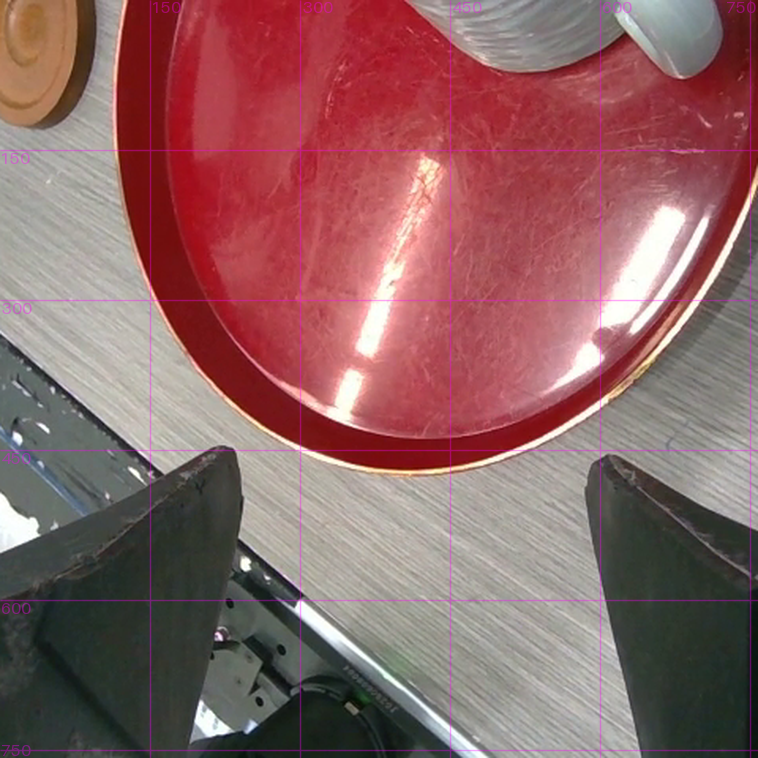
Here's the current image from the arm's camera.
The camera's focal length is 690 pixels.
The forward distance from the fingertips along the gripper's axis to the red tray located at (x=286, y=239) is 185 mm.
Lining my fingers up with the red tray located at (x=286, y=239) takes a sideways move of 64 mm left.
